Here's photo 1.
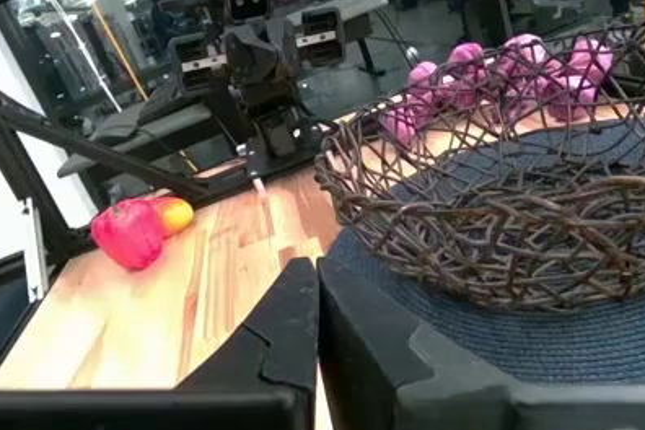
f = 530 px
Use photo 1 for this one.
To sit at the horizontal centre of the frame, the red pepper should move right.
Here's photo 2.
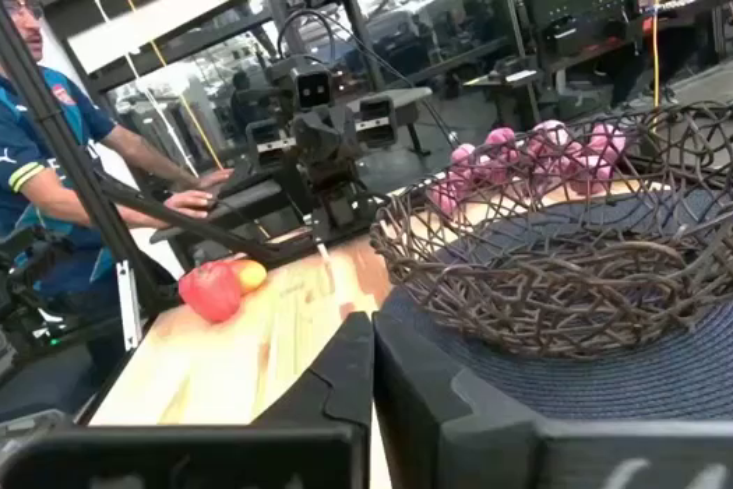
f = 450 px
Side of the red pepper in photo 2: left.
